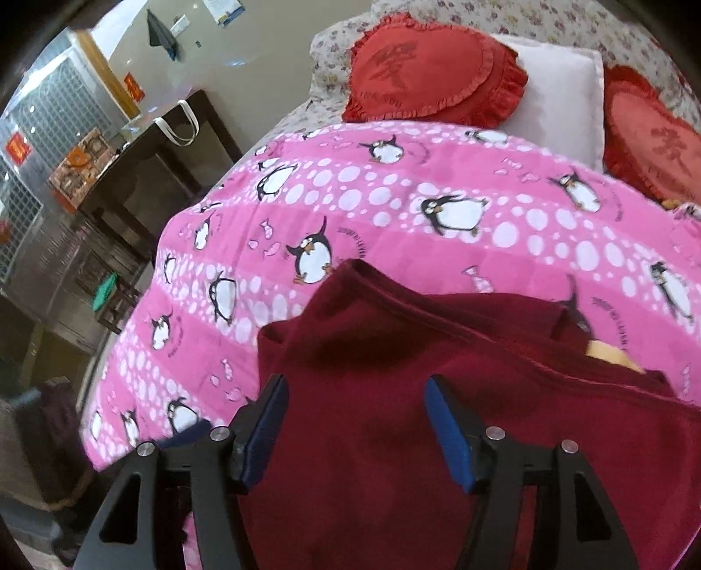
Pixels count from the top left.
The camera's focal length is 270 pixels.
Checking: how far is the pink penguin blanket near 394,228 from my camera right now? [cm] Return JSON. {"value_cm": 19.3}
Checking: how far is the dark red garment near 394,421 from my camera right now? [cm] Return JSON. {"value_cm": 13.1}
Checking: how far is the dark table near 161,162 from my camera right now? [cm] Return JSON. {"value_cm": 157.9}
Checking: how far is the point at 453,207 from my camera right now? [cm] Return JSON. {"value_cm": 18.7}
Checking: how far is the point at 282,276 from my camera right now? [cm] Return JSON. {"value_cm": 21.3}
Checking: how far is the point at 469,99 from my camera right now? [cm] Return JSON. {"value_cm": 32.1}
